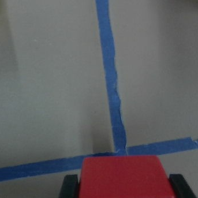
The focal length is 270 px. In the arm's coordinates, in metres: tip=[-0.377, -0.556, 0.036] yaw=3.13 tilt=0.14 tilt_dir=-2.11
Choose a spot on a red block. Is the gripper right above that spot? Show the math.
Red block: pixel (125, 190)
Going straight down, the gripper lands at: (122, 189)
Error right in the picture: about -0.002 m
Error up in the picture: about 0.007 m
Picture right, in the arm's axes = (cos(yaw), sin(yaw)) = (cos(3.13), sin(3.13)) = (-1.000, 0.012)
Picture up, in the arm's axes = (-sin(yaw), cos(yaw)) = (-0.012, -1.000)
Move = error right * picture right + error up * picture up = -0.002 * (-1.000, 0.012) + 0.007 * (-0.012, -1.000) = (0.002, -0.007) m
New position = tip + move = (-0.377, -0.556) + (0.002, -0.007) = (-0.375, -0.563) m
Distance to move = sqrt(0.002^2 + (-0.007)^2) = 0.007 m
Lined up (within 0.02 m)? 0.007 < 0.02, so yes
